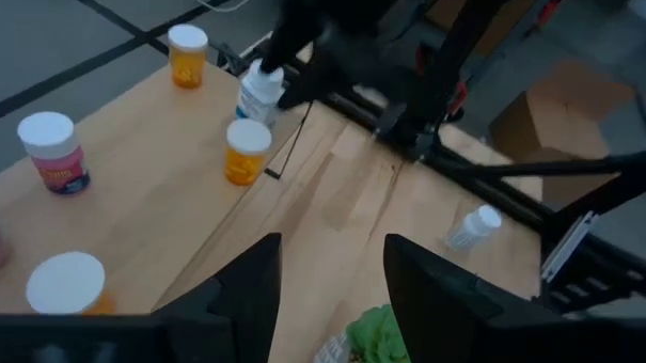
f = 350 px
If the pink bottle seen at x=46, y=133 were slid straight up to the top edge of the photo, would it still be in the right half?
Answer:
no
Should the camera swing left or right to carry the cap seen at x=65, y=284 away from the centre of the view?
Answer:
right
